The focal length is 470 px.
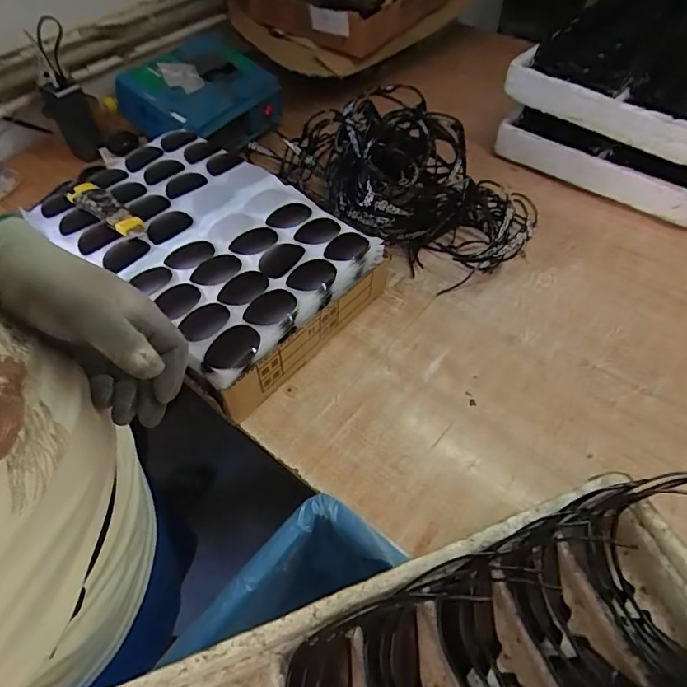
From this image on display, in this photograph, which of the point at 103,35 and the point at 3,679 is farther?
the point at 103,35

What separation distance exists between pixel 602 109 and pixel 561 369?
46.6cm

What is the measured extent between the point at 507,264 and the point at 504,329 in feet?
0.39

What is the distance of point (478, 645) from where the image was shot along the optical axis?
384 millimetres

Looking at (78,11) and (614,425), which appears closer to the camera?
(614,425)

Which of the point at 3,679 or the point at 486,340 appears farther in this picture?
the point at 486,340

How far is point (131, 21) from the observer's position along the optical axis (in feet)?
3.06

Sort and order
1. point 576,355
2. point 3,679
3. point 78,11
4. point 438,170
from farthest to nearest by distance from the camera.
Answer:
point 78,11, point 438,170, point 576,355, point 3,679

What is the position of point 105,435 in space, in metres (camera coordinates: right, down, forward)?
(-0.186, 0.072, 0.366)

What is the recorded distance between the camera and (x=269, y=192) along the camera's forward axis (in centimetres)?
66.9

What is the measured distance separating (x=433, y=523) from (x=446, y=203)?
50.9cm

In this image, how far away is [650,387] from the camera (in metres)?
0.59

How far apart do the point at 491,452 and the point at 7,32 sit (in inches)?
39.55

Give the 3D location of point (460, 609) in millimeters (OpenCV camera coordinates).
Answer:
(99, 223, 396)

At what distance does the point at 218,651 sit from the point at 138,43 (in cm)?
107.5

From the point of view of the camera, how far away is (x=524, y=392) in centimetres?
59.4

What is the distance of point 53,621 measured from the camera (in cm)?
33.9

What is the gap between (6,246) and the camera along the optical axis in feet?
1.02

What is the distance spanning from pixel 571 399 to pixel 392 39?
0.98m

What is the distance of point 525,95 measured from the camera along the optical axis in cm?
81.6

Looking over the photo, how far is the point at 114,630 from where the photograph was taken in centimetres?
44.0

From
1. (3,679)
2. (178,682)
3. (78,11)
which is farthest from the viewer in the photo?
(78,11)

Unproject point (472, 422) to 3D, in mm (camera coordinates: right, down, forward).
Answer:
(156, 96, 568)
